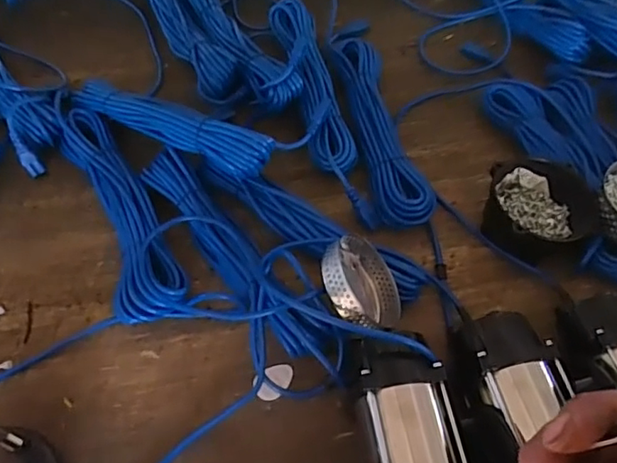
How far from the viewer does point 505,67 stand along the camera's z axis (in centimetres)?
91.3

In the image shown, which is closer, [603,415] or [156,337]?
[603,415]

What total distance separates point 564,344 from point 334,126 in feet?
1.34

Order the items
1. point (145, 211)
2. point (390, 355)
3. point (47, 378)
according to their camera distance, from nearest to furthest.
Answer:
point (390, 355) < point (47, 378) < point (145, 211)

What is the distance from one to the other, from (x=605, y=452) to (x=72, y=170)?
0.76 m

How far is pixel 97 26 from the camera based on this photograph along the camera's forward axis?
3.167 ft

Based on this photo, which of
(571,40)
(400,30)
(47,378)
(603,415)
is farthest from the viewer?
(400,30)

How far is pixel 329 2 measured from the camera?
3.164 ft

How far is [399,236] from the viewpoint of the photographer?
29.25 inches

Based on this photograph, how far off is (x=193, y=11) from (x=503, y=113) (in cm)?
53.8

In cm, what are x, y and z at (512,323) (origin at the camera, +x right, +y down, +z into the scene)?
(21.6, 9.7, 58.1)

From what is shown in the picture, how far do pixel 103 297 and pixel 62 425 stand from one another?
0.15 meters

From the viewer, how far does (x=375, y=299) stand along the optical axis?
0.63 meters

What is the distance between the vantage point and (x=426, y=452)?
51.3 centimetres

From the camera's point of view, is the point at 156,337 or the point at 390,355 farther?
the point at 156,337

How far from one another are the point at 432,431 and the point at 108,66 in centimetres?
76.9

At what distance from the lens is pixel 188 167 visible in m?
0.72

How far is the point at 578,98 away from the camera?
807mm

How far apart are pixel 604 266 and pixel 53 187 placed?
73.7 cm

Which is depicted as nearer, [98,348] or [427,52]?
[98,348]

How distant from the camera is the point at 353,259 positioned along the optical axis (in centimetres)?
63.0

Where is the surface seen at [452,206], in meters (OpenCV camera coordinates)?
(0.198, -0.035, 0.755)

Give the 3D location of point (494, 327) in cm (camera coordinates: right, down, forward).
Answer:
(19.6, 10.1, 58.0)
